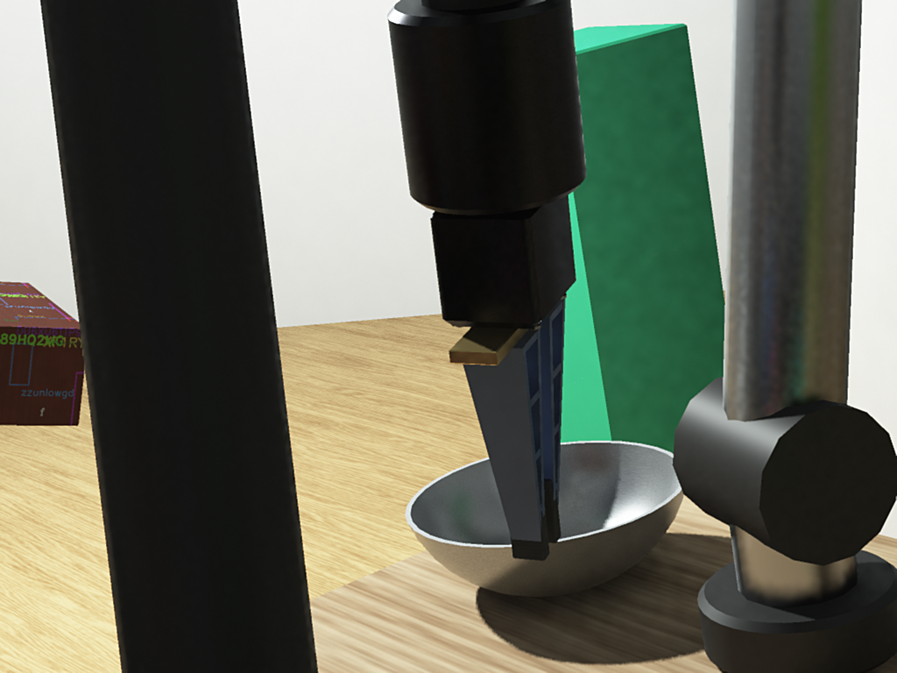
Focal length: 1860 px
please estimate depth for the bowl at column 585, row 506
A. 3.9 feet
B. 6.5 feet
A.
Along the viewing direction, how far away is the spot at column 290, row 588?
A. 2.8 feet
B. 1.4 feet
B.
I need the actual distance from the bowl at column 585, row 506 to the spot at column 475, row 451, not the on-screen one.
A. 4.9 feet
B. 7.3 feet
B.
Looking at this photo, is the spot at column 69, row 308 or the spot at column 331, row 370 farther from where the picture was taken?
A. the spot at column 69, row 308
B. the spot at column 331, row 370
A.
